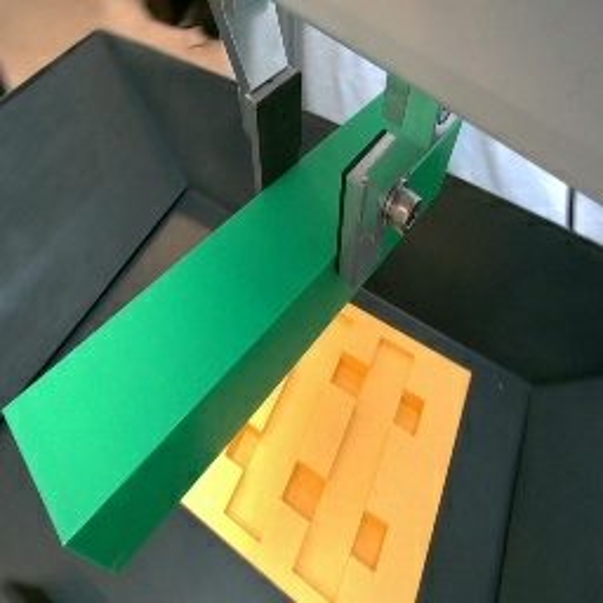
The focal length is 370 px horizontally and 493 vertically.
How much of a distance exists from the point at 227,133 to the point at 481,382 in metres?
0.41

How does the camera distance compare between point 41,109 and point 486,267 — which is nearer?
point 486,267

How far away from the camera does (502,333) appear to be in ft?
1.39

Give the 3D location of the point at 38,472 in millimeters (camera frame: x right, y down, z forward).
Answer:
(-64, 32, 91)

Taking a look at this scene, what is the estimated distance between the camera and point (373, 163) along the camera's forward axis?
0.11m

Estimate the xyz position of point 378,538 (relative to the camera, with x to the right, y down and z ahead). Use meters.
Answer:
(0.078, 0.168, 0.344)

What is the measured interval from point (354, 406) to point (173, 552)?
0.703ft

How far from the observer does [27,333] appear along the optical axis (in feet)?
1.46

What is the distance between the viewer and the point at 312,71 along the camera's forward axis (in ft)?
1.80

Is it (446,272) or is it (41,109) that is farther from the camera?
(41,109)

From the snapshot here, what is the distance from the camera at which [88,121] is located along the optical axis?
503mm

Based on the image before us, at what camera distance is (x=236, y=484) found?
34.7 centimetres

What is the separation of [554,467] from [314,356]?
25.6 cm

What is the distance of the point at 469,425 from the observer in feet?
1.38

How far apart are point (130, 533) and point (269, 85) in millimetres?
116

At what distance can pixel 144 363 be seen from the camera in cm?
10.6

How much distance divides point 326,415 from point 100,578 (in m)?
0.25

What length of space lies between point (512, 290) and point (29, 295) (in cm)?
56.5

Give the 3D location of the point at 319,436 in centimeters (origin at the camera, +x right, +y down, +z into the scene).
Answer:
(2.4, 10.1, 36.4)

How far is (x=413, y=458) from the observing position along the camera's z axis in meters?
0.35

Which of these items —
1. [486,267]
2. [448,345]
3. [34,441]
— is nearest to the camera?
[34,441]

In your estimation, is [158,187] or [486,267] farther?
[158,187]

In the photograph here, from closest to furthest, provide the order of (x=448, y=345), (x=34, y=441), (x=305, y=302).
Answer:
(x=34, y=441), (x=305, y=302), (x=448, y=345)
